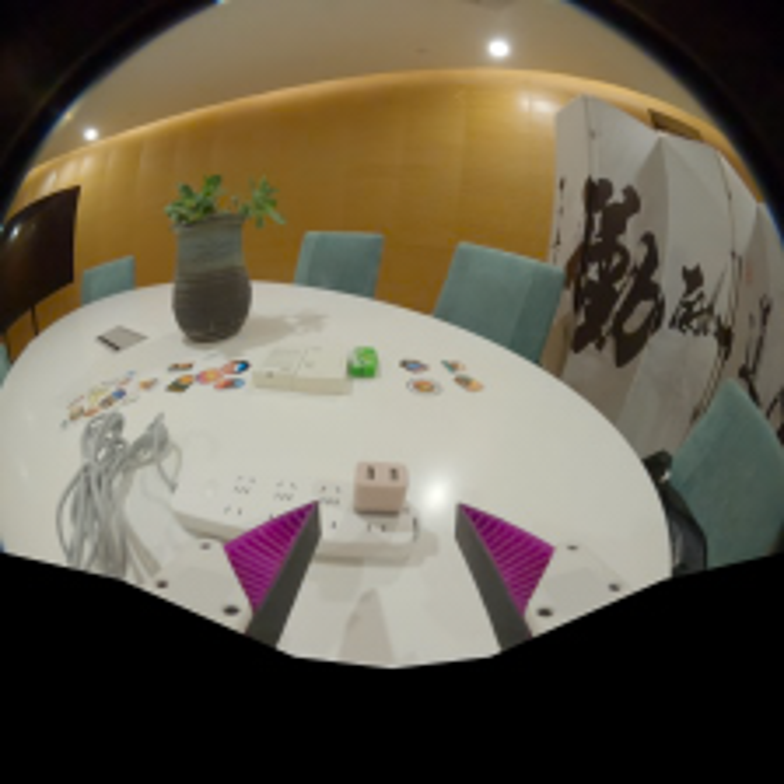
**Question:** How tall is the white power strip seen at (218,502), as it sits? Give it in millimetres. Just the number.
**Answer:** 32

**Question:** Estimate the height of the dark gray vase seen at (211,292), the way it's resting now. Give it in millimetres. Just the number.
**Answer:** 260

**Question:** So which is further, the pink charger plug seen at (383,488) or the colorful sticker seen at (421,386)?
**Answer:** colorful sticker

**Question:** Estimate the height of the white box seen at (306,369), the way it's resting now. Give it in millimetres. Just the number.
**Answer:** 27

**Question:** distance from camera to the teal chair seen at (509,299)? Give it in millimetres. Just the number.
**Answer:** 1013

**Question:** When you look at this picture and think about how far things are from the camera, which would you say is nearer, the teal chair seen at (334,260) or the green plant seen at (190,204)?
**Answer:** green plant

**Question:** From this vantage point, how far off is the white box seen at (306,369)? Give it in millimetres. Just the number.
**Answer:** 470

